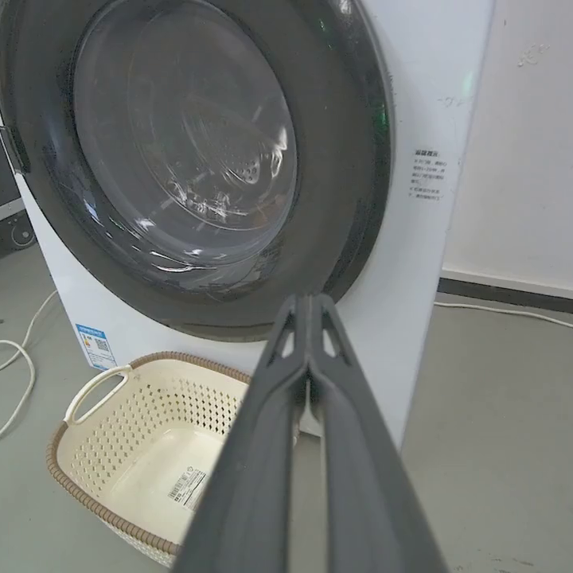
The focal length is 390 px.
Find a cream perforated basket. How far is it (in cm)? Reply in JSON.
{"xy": [132, 452], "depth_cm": 63.2}
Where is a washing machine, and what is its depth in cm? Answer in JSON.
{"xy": [235, 130], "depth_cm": 44.7}
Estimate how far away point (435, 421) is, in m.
0.699
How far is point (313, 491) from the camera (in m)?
0.586
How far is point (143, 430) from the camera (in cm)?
64.9
